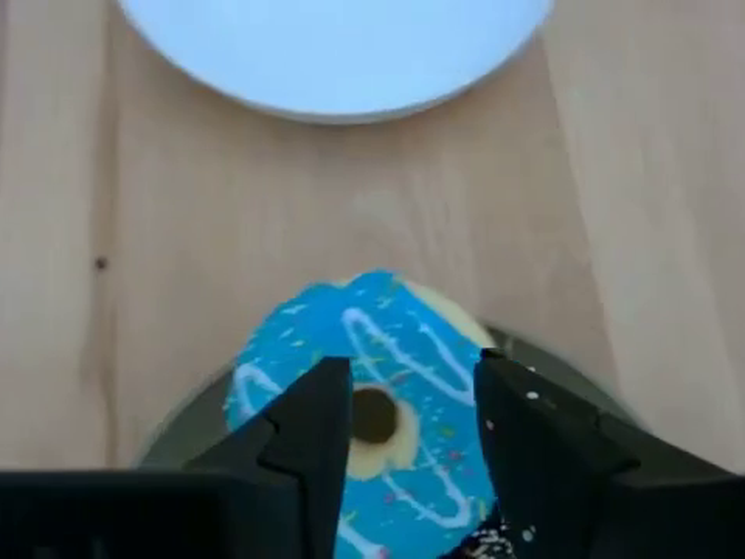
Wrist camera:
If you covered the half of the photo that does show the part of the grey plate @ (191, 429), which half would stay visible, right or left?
right
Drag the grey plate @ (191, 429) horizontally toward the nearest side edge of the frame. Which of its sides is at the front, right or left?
left
